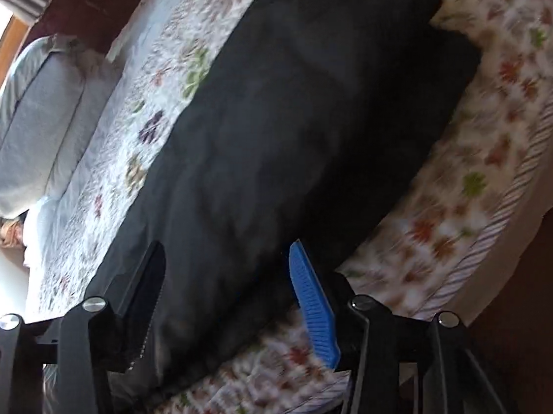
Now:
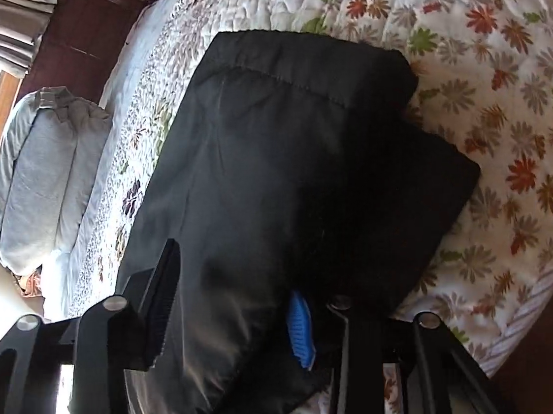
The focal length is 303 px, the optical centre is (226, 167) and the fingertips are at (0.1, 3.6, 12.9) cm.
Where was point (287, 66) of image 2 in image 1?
out of view
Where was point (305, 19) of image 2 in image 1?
out of view
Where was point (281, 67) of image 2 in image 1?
out of view
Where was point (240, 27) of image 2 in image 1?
out of view
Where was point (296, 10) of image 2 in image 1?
out of view
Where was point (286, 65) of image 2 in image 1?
out of view
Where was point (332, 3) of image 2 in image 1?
out of view
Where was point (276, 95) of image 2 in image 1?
[349, 3]
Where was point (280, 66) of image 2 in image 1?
out of view
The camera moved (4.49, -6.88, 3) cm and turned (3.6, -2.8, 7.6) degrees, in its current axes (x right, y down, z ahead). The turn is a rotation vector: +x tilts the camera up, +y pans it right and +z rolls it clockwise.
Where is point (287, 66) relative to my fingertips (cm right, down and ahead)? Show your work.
Match in image 1: out of view, so can't triangulate
Depth by eye ≈ 13.7 cm
Right of the camera ≈ 2.9 cm
Down from the camera ≈ -4.9 cm
Offset = (right, down, depth) − fingertips = (2.9, -4.9, 13.7) − (0.1, 3.6, 12.9) = (2.8, -8.5, 0.8) cm
Between the fingers? no
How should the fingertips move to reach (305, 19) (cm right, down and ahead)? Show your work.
Match in image 1: out of view, so can't triangulate
Depth by eye ≈ 17.7 cm
Right of the camera ≈ 5.2 cm
Down from the camera ≈ -9.7 cm
Offset = (right, down, depth) − fingertips = (5.2, -9.7, 17.7) − (0.1, 3.6, 12.9) = (5.1, -13.3, 4.8) cm
Between the fingers? no
